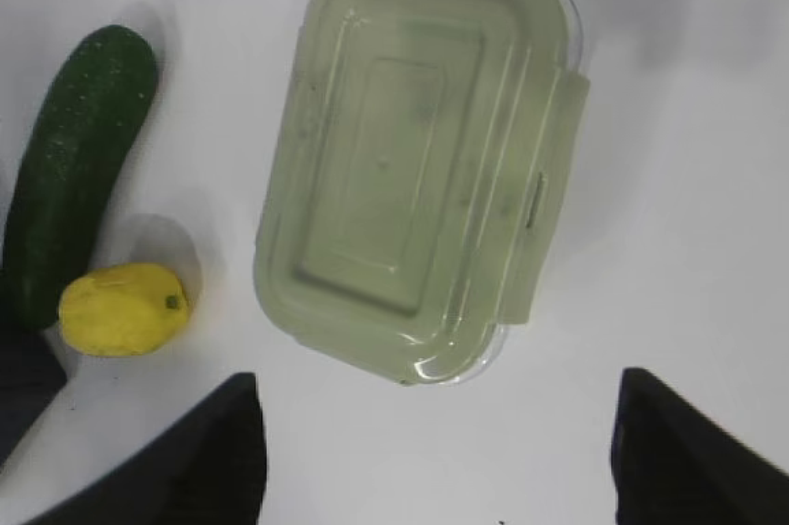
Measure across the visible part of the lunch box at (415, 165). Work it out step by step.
True size ≈ 10.5 cm
Edges: (278, 137), (563, 197)
Apparent size = √((563 - 278)² + (197 - 137)²) = 291 px
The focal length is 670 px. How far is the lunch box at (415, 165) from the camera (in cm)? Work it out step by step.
Distance = focal length × true size / apparent size = 670 × 10.5 / 291 = 24.2 cm
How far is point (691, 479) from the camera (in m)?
0.088
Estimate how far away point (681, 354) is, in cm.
24.3
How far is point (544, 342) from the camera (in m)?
0.264
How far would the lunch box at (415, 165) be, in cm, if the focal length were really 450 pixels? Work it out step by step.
Distance = focal length × true size / apparent size = 450 × 10.5 / 291 = 16.2 cm
